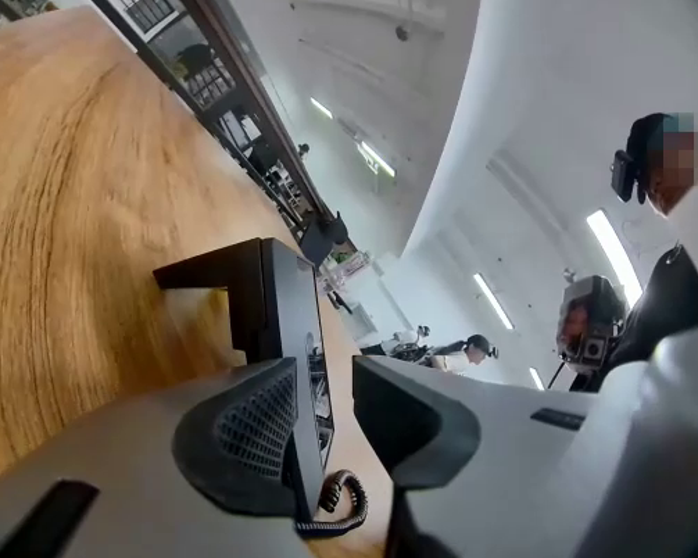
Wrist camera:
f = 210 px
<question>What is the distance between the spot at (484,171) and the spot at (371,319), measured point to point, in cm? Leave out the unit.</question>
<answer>382.4</answer>
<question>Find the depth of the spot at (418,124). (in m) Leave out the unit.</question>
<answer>3.037</answer>
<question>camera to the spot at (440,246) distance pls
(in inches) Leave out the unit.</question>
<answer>200.0</answer>
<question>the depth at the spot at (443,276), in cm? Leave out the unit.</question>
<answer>499.9</answer>
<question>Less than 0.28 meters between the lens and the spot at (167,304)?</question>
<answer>Yes</answer>
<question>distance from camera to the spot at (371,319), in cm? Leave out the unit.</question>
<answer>504.5</answer>
